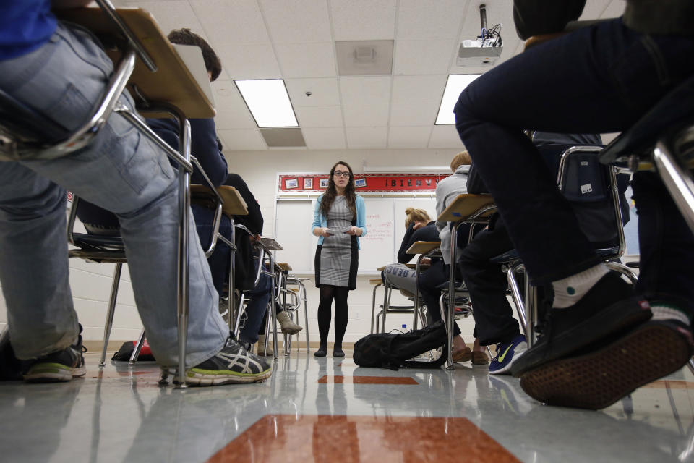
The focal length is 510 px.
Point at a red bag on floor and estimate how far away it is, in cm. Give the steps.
Pixel: (129, 350)
Endpoints: (113, 354), (151, 351)
Apparent size = √((151 − 113)² + (354 − 351)²) = 38 px
Real size ≈ 17.9 cm
Depth = focal length × real size / apparent size = 510 × 17.9 / 38 = 240.2 cm
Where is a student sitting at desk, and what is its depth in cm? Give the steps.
Pixel: (441, 267)
Endpoints: (454, 157), (454, 361)
Apparent size = 361 − 157 = 204 px
Real size ≈ 107.1 cm
Depth = focal length × real size / apparent size = 510 × 107.1 / 204 = 267.8 cm
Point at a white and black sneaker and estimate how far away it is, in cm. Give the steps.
Pixel: (229, 367)
Endpoints: (186, 374), (270, 365)
Apparent size = √((270 − 186)² + (374 − 365)²) = 84 px
Real size ≈ 21.8 cm
Depth = focal length × real size / apparent size = 510 × 21.8 / 84 = 132.4 cm
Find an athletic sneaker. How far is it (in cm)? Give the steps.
Pixel: (586, 323)
Endpoints: (511, 372), (635, 295)
Apparent size = √((635 − 511)² + (372 − 295)²) = 146 px
Real size ≈ 27.1 cm
Depth = focal length × real size / apparent size = 510 × 27.1 / 146 = 94.7 cm
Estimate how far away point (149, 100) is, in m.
1.294
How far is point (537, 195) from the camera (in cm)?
104.3
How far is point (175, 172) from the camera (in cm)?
125.2
